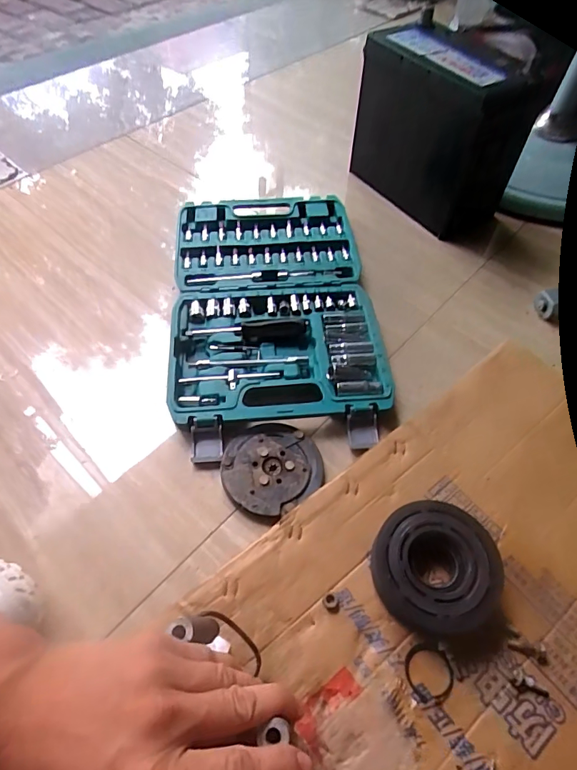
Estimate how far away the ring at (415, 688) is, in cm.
36.1
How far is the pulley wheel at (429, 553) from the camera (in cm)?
39.4
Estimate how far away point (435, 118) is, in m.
0.643
